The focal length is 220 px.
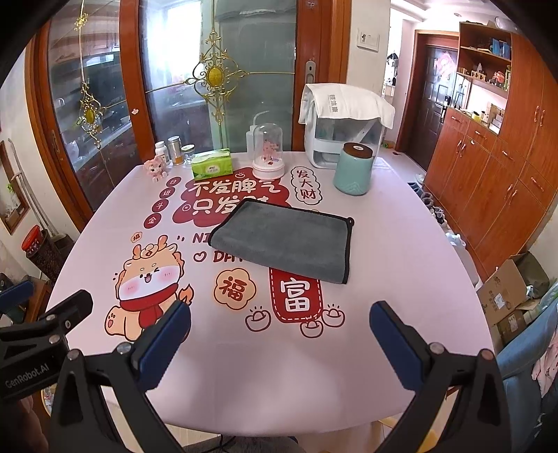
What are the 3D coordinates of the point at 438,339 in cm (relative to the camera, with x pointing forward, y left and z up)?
(30.5, -31.9, -20.1)

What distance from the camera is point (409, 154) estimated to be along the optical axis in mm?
2780

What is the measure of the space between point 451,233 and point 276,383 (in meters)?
2.074

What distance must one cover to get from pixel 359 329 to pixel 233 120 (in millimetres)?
844

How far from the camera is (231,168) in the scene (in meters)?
0.669

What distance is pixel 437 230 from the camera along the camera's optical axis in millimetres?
520

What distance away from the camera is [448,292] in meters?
0.378

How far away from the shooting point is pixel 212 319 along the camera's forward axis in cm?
35.1

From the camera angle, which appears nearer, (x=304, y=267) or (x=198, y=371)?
(x=198, y=371)

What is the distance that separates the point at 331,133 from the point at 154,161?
2.072ft

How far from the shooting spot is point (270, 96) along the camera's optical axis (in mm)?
698

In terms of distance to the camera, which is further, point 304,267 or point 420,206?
point 420,206

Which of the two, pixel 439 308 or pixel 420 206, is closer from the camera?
pixel 439 308

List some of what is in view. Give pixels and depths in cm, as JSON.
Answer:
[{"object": "grey towel", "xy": [284, 240], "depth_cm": 46.7}, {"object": "bench", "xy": [401, 244], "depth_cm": 48.1}]

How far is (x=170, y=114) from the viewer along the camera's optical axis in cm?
69.2

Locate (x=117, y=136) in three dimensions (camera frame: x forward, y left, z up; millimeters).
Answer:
(1349, 1477, 944)

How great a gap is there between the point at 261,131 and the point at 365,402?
2.277 feet

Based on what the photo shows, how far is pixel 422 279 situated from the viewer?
15.99 inches
